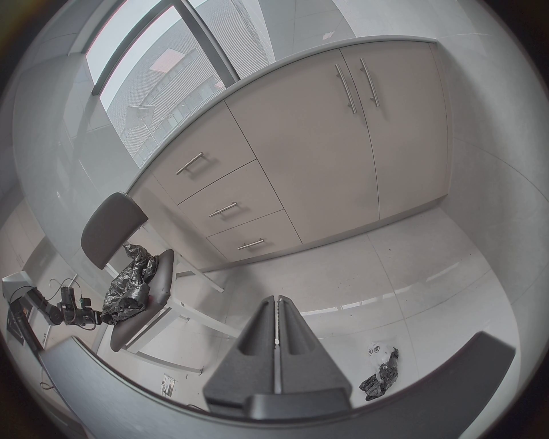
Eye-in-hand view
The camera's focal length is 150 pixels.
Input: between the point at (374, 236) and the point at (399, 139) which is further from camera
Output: Between the point at (374, 236) and the point at (399, 139), the more distant from the lens is the point at (374, 236).
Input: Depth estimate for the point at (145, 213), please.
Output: From the lens, the point at (145, 213) is about 67.0 cm away.
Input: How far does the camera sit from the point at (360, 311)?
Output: Along the camera's viewing axis, the point at (360, 311) is 45.2 cm out.
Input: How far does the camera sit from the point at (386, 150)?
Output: The point at (386, 150) sits 39.6 cm from the camera.
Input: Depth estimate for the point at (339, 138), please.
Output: The camera sees the point at (339, 138) at a depth of 40.2 cm.
